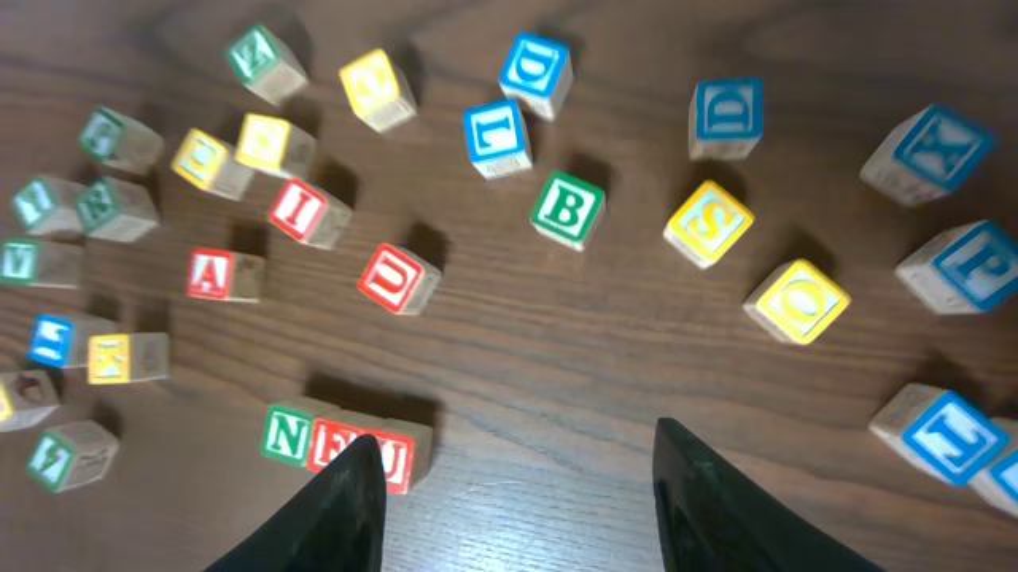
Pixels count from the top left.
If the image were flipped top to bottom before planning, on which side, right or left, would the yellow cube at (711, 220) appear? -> right
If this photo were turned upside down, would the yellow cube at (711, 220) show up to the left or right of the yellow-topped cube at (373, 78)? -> left
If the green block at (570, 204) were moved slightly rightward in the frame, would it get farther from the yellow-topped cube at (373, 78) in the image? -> yes
